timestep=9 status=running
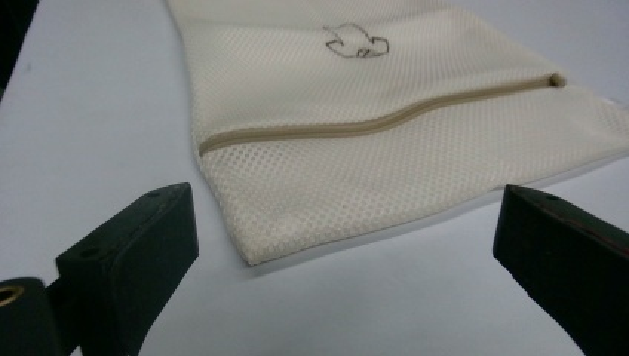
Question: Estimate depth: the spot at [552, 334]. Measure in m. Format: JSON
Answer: {"estimate_m": 0.164}

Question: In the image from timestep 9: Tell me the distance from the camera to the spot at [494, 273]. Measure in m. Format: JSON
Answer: {"estimate_m": 0.185}

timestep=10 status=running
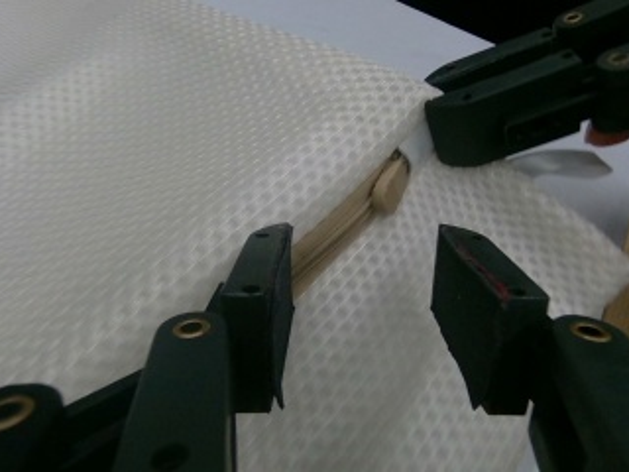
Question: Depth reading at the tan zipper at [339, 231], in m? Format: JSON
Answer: {"estimate_m": 0.108}

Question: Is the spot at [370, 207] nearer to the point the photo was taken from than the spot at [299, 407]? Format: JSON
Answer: {"estimate": false}

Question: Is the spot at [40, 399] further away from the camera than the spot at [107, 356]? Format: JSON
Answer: {"estimate": false}

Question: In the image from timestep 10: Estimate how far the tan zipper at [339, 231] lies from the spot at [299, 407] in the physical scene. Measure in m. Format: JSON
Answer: {"estimate_m": 0.043}

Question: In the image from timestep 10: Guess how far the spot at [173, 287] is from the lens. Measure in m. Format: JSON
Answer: {"estimate_m": 0.092}

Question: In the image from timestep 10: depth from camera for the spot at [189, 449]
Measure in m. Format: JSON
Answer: {"estimate_m": 0.045}

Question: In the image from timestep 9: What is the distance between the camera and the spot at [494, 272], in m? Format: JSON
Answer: {"estimate_m": 0.186}

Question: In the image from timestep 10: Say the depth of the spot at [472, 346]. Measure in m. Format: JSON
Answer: {"estimate_m": 0.075}

